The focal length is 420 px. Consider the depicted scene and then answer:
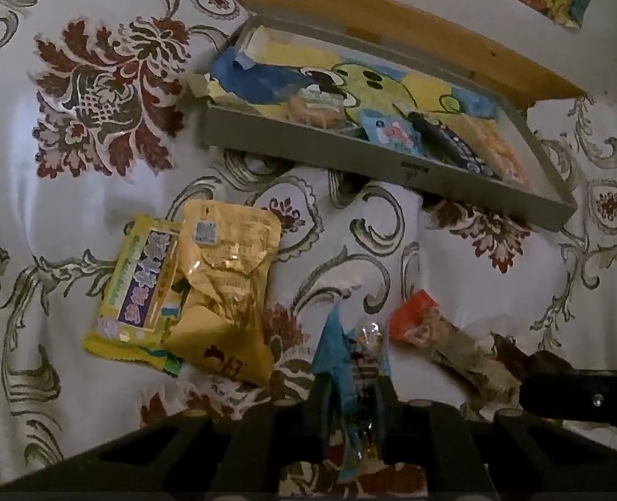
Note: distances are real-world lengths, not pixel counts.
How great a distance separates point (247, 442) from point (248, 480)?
1.5cm

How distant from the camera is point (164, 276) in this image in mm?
245

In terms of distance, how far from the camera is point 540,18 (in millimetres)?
515

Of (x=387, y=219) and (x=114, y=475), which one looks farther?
(x=387, y=219)

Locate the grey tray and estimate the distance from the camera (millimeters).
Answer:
(389, 172), 328 millimeters

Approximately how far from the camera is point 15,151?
0.218 meters

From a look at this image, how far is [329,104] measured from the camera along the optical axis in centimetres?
34.8

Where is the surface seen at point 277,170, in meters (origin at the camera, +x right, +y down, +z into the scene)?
(-0.026, -0.067, 0.341)

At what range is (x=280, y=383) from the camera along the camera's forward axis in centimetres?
23.7

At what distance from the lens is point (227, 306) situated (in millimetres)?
232

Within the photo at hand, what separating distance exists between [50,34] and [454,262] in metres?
0.388

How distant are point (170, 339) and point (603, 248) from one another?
41.5cm

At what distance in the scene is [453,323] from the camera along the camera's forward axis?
303mm

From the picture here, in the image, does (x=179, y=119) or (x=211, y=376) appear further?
(x=179, y=119)

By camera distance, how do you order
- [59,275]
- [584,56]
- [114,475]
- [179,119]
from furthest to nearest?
[584,56] → [179,119] → [59,275] → [114,475]

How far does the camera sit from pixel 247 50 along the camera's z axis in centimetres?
42.3

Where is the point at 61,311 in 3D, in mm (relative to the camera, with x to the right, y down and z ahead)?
(-146, 32, 210)

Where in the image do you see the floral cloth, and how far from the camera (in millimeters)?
[42, 233], 222 millimeters

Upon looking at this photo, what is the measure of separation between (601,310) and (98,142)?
44.5cm
